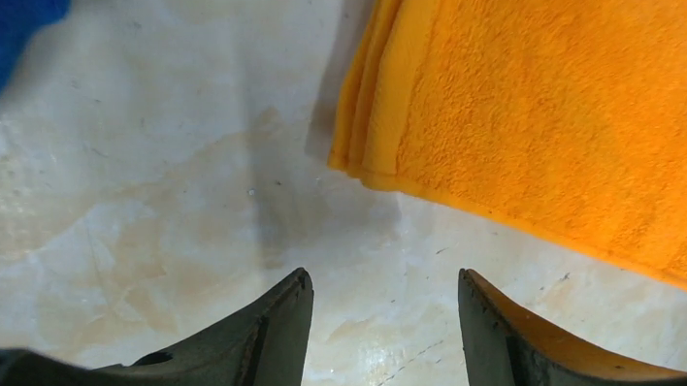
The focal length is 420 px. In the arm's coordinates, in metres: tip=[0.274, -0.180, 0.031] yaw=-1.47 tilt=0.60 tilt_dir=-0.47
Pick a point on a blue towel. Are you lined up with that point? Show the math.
Blue towel: at (7, 16)
Going straight down, the gripper lands at: (364, 254)
Offset right in the picture ≈ -0.087 m
Offset up in the picture ≈ 0.081 m
Picture right, in the arm's axes = (cos(yaw), sin(yaw)) = (cos(-1.47), sin(-1.47)) = (0.101, -0.995)
Picture up, in the arm's axes = (-sin(yaw), cos(yaw)) = (0.995, 0.101)
Move = offset right × picture right + offset up × picture up = -0.087 × (0.101, -0.995) + 0.081 × (0.995, 0.101) = (0.072, 0.095) m
New position = tip + move = (0.274, -0.180) + (0.072, 0.095) = (0.346, -0.085) m
Length of the move = √(0.072² + 0.095²) = 0.119 m
Lined up (within 0.02 m)? 0.119 ≥ 0.02, so no
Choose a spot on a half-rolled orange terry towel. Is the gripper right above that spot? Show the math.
Half-rolled orange terry towel: at (572, 113)
Going straight down, the gripper lands at: (364, 254)
Offset right in the picture ≈ 0.084 m
Offset up in the picture ≈ 0.054 m
Picture right, in the arm's axes = (cos(yaw), sin(yaw)) = (cos(-1.47), sin(-1.47)) = (0.101, -0.995)
Picture up, in the arm's axes = (-sin(yaw), cos(yaw)) = (0.995, 0.101)
Move = offset right × picture right + offset up × picture up = 0.084 × (0.101, -0.995) + 0.054 × (0.995, 0.101) = (0.062, -0.078) m
New position = tip + move = (0.274, -0.180) + (0.062, -0.078) = (0.336, -0.258) m
Length of the move = √(0.062² + (-0.078)²) = 0.100 m
Lined up (within 0.02 m)? 0.100 ≥ 0.02, so no
